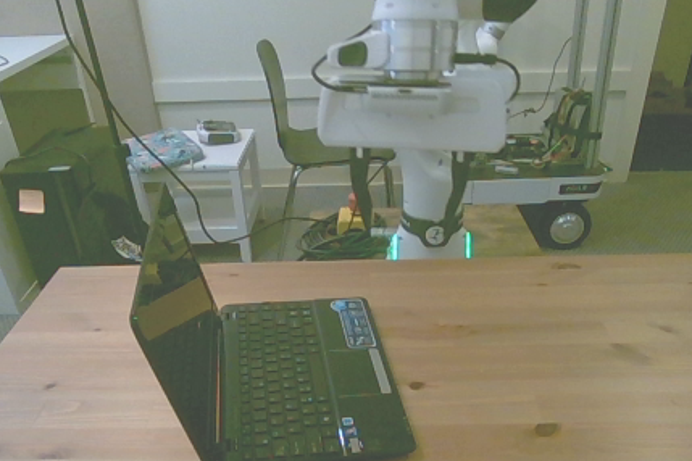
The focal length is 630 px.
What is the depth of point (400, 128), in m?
0.652
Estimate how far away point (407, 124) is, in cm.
64.9
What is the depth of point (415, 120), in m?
0.646
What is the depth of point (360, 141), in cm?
66.6
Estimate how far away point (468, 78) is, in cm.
62.0
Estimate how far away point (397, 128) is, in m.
0.653
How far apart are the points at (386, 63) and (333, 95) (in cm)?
6.8
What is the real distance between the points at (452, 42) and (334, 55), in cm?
11.5
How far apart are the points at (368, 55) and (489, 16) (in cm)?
16.0
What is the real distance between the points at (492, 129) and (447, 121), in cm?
4.6
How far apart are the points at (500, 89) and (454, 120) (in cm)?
5.3
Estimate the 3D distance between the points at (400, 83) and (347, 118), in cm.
6.8
